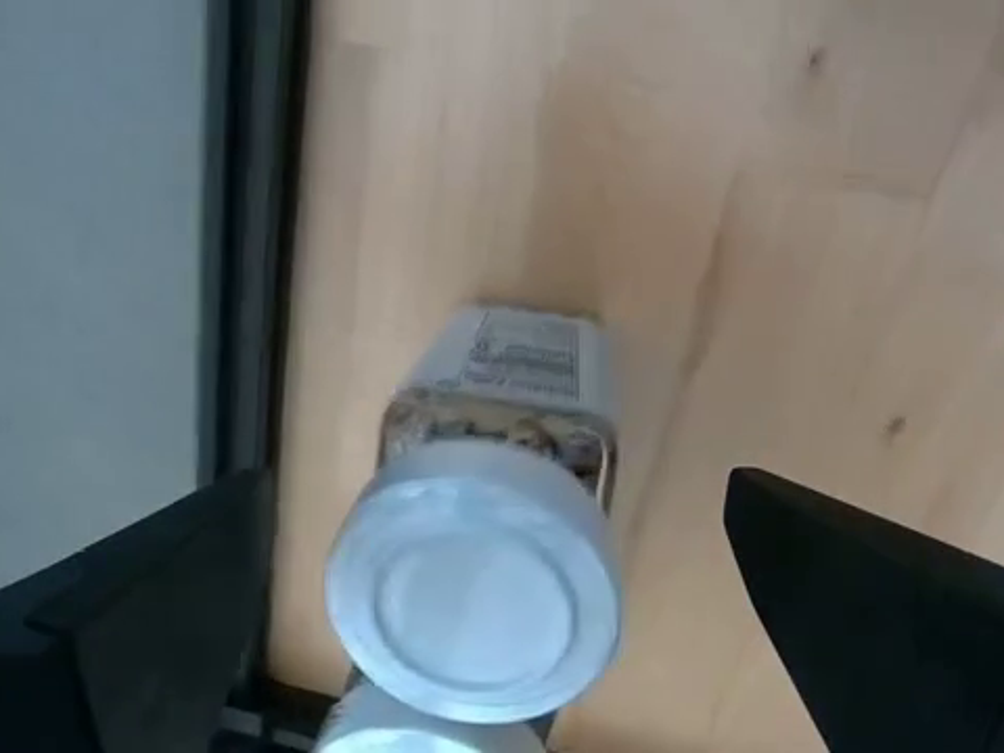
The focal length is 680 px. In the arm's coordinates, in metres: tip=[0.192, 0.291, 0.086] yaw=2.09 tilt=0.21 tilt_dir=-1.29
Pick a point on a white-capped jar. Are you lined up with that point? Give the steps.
White-capped jar: at (471, 574)
Where the gripper would land: (509, 501)
Gap right in the image ≈ -0.003 m
Gap up in the image ≈ -0.003 m
Image right, in the arm's axes = (cos(yaw), sin(yaw)) = (cos(2.09), sin(2.09)) = (-0.496, 0.868)
Image up, in the arm's axes = (-sin(yaw), cos(yaw)) = (-0.868, -0.496)
Move = gap right × image right + gap up × image up = -0.003 × (-0.496, 0.868) + (-0.003) × (-0.868, -0.496) = (0.004, -0.001) m
Goal = tip + move = (0.192, 0.291) + (0.004, -0.001) = (0.196, 0.290) m
Distance to move = √(0.004² + (-0.001)²) = 0.004 m
Lined up (within 0.02 m)? 0.004 < 0.02, so yes
